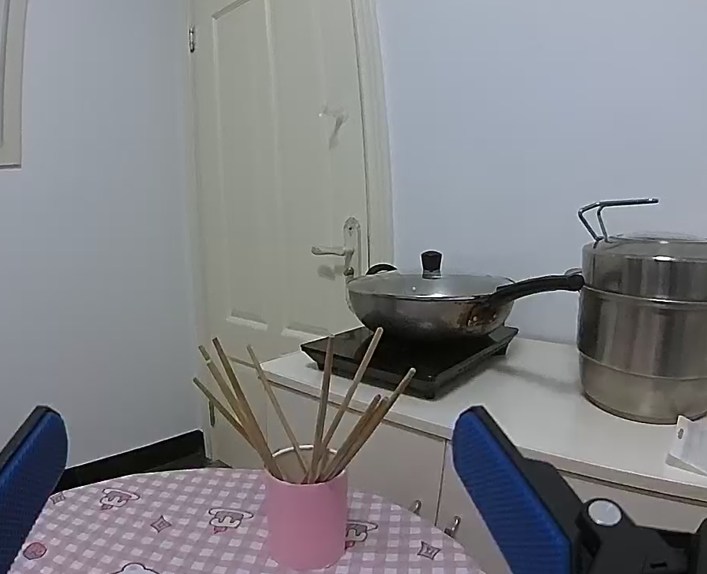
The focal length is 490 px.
The surface at (160, 107) and the surface at (318, 288) are 101 cm apart.
The photo places the surface at (663, 263) at a depth of 55 cm.
Straight-line distance, the surface at (193, 389) to the surface at (642, 269): 181 cm.
When the surface at (318, 288) and the surface at (642, 269) are compared by distance to the camera, the closer is the surface at (642, 269).
Taking depth into account, the surface at (364, 545) and the surface at (663, 263) are 50 cm apart.
The surface at (364, 545) is at a depth of 47 cm.
